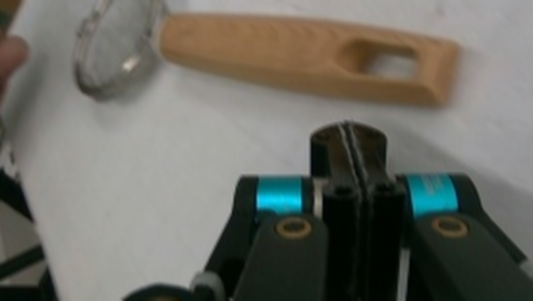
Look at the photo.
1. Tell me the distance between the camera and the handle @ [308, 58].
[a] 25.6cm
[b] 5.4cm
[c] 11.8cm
c
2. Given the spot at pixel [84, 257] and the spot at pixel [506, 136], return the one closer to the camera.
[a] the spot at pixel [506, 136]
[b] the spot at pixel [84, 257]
a
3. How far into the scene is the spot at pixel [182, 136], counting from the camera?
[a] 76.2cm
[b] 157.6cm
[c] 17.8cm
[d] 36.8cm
c
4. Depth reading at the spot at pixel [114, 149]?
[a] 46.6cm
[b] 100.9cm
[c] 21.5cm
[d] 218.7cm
c
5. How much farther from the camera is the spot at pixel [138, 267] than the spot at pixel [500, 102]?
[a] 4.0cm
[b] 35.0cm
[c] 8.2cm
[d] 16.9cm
c
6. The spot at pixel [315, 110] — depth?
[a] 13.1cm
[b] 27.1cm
a
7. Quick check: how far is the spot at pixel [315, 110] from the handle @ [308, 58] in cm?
1.9cm
